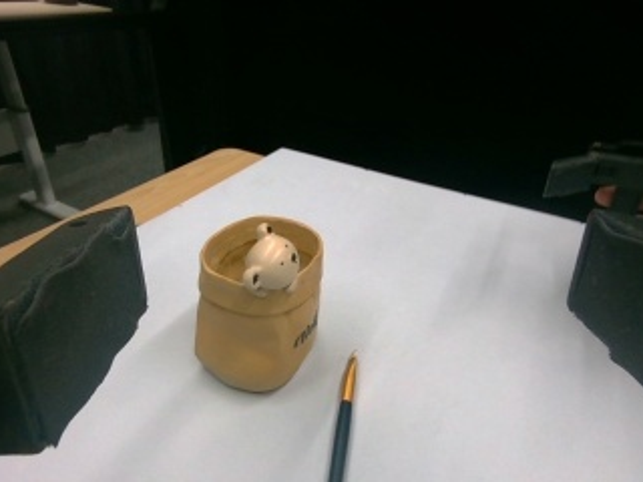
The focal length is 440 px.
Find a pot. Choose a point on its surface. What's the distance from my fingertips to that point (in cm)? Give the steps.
Where the fingertips would meet: pixel (365, 266), depth ≈ 11.2 cm
Pot: pixel (258, 306), depth ≈ 23.0 cm
Forward = object depth - fingertip depth = 23.0 - 11.2 = 11.8 cm
Right of the fingertips ≈ -4.5 cm
Down from the fingertips ≈ 2.8 cm
Total distance = √(forward² + right² + down²) = √(11.8² + (-4.5)² + 2.8²) = 12.9 cm
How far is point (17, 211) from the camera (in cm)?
162.3
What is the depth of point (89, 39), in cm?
207.5
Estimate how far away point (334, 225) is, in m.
0.440
